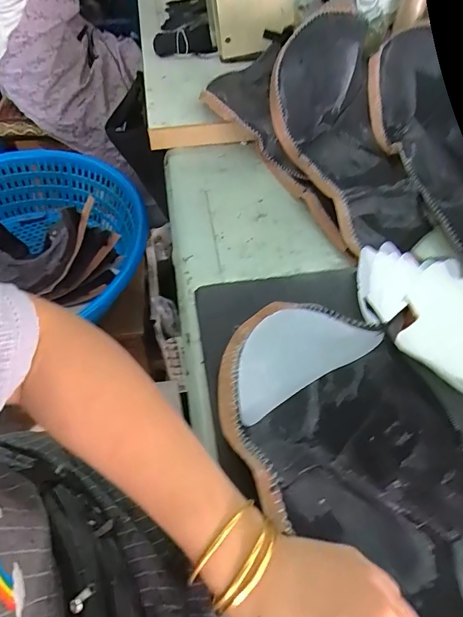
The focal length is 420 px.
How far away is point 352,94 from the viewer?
0.640 m

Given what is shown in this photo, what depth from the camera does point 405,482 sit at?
0.326 metres

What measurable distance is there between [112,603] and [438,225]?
0.559 m

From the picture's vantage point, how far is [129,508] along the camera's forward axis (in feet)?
1.356

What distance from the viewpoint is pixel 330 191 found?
0.561m

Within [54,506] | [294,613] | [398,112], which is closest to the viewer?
[294,613]

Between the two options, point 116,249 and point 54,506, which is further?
point 116,249

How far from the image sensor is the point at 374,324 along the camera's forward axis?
429mm

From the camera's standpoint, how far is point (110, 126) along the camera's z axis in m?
0.733

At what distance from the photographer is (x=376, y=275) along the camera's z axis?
460 millimetres

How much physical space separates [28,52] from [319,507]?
3.861ft

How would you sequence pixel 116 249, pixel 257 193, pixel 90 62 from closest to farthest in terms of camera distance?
pixel 257 193, pixel 116 249, pixel 90 62

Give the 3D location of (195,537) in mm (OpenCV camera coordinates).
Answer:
(-20, 126, 240)

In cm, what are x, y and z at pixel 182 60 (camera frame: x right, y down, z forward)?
(-9.6, -48.7, 80.6)

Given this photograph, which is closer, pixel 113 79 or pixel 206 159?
pixel 206 159

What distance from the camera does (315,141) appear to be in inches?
25.20

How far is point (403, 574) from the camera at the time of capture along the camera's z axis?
31.4 cm

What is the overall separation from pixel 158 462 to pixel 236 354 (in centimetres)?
16.5

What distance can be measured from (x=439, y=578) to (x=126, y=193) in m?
0.831

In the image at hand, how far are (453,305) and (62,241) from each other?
2.047 feet

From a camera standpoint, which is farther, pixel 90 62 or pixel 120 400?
pixel 90 62

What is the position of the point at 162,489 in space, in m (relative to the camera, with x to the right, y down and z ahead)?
(-0.040, 0.105, 0.252)

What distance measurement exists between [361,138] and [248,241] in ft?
0.881
